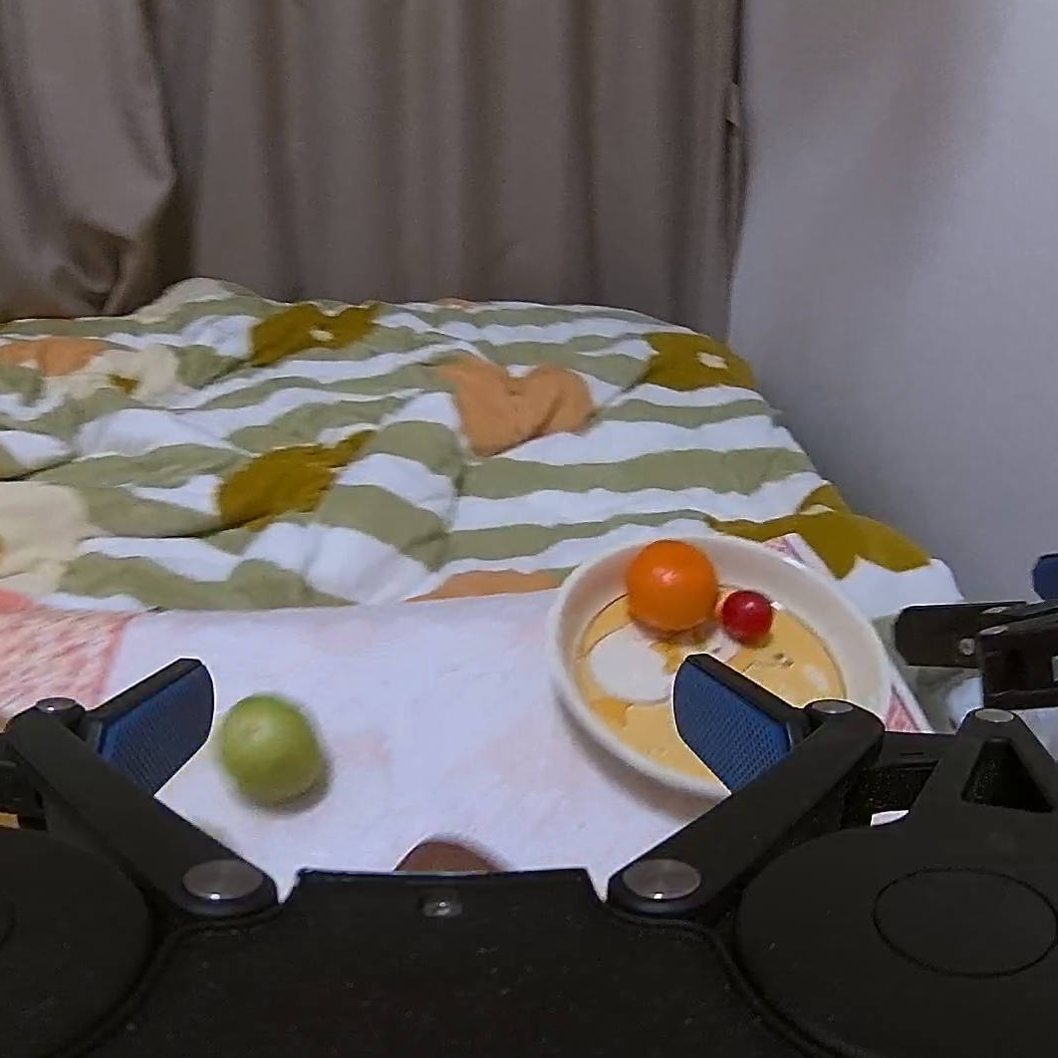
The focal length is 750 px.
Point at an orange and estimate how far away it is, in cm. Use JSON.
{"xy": [668, 578], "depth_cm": 41.0}
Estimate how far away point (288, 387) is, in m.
1.071
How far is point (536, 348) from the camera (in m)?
1.186
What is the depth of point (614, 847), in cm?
31.7
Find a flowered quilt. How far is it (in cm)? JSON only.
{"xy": [208, 447], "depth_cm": 91.4}
